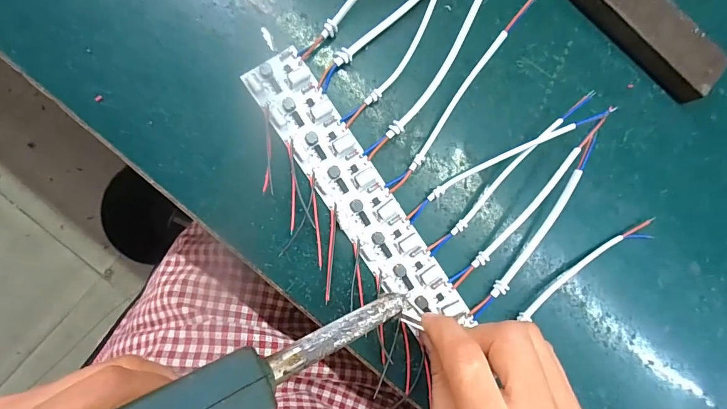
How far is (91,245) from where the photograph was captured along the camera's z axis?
86.3 cm

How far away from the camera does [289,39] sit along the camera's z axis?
23.3 centimetres

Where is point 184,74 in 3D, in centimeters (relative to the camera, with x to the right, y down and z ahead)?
(-10.6, -7.7, 22.5)

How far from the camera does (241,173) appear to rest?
22.8 centimetres

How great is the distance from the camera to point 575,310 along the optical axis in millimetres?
254

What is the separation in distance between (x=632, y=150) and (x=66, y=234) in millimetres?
1042

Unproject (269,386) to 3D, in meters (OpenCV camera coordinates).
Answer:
(-0.036, 0.070, 0.147)

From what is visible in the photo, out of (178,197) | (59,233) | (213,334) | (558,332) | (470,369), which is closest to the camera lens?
(470,369)

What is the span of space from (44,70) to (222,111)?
0.100 metres

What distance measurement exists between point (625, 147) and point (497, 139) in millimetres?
94

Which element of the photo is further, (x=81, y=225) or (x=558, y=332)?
(x=81, y=225)

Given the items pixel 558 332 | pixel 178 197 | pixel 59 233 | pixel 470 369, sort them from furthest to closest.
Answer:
pixel 59 233 → pixel 558 332 → pixel 178 197 → pixel 470 369

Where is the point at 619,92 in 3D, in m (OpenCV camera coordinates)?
(0.177, -0.077, 0.264)

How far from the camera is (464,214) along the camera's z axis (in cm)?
24.1

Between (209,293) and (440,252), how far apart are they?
0.208 m

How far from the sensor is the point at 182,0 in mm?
225

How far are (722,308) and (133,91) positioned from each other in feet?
1.358

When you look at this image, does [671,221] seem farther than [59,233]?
No

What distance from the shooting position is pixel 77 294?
86.5cm

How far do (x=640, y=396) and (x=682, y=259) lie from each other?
0.098 m

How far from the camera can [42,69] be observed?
21.7cm

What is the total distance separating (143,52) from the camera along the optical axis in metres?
0.223
